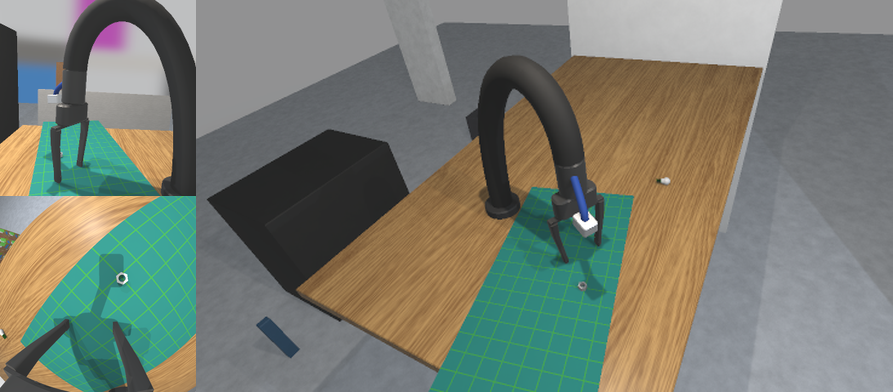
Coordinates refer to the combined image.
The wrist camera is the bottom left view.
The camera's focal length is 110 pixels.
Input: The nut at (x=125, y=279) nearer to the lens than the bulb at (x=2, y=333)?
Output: Yep
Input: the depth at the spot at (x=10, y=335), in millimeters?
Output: Maybe 229 millimeters.
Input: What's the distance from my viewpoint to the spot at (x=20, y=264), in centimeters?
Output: Estimated at 17.9 centimeters.
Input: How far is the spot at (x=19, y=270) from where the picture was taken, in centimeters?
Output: Roughly 18.3 centimeters from the viewpoint.
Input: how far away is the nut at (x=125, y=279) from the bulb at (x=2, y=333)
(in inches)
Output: Roughly 15.1 inches.
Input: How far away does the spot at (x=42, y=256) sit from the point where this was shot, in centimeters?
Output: Roughly 16.9 centimeters from the viewpoint.
